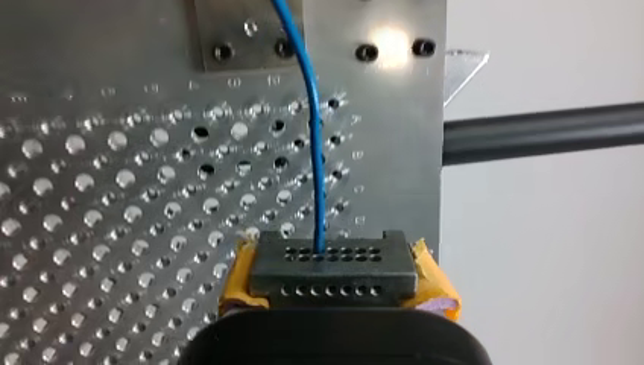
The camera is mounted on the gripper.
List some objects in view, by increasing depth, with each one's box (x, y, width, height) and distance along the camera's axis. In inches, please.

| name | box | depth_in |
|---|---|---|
| metal mounting plate | [193, 0, 109, 71] | 8.6 |
| metal mounting plate | [0, 0, 445, 363] | 9.2 |
| clear plastic piece | [444, 49, 45, 57] | 10.2 |
| black tube | [444, 103, 200, 63] | 11.5 |

